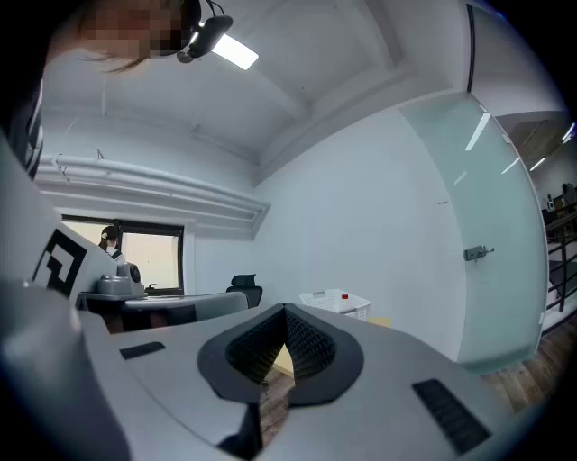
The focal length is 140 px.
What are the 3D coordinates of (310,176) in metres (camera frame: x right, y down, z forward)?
(0.315, -0.710, 1.592)

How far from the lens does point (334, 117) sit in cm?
156.4

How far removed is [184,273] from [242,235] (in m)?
0.996

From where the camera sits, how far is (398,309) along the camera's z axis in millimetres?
852

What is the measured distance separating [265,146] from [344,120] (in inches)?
59.45

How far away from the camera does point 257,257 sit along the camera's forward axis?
212.6 centimetres

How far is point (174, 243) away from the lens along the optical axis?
5.288 feet

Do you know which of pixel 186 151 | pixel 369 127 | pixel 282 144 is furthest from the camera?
pixel 282 144

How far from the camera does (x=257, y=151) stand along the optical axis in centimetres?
244.2

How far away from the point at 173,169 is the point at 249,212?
126.0 cm

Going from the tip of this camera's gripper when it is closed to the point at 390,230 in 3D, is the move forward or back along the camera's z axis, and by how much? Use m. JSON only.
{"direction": "forward", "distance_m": 0.880}

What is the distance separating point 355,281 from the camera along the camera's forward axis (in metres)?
1.143

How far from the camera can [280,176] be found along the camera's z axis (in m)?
1.953

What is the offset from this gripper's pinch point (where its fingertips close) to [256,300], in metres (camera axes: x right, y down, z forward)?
(-0.305, 0.670, 1.289)

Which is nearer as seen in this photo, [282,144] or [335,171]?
[335,171]

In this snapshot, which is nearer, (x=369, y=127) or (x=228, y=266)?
(x=369, y=127)

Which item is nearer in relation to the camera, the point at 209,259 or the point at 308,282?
the point at 308,282

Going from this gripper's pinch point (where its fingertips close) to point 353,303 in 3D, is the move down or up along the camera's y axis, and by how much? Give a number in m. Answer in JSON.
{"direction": "down", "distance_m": 0.333}

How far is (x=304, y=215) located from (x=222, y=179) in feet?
4.647

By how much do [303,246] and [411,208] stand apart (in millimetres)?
1143

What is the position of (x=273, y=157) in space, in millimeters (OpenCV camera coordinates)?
(-207, -1406, 2278)

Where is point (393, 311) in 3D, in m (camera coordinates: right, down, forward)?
(0.916, 0.656, 0.878)

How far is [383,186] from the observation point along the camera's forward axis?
1039 millimetres

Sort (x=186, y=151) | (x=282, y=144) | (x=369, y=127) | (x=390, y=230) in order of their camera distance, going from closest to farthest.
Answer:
(x=390, y=230) < (x=369, y=127) < (x=186, y=151) < (x=282, y=144)

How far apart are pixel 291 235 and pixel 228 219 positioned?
1.012 metres

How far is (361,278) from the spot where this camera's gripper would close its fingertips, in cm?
127.4

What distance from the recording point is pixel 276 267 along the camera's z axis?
183.4cm
